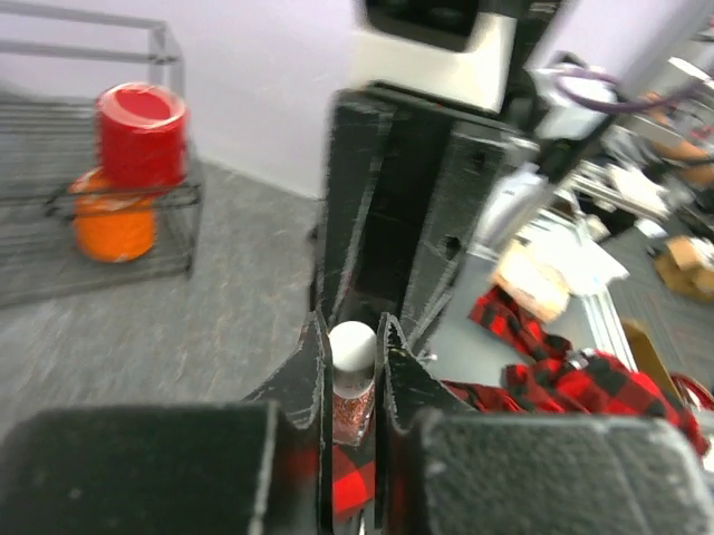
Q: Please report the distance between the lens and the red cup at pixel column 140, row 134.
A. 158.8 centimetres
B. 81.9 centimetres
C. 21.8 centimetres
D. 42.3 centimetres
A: D.
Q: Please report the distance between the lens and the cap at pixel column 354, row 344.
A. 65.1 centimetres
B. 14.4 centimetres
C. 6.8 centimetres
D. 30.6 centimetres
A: B.
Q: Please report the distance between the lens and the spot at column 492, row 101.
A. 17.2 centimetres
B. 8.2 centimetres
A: A.
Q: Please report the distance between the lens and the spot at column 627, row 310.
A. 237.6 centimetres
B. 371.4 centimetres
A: A.
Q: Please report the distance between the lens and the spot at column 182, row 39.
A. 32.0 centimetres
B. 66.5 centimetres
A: B.
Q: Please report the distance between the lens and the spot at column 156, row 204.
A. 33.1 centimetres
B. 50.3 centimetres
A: B.
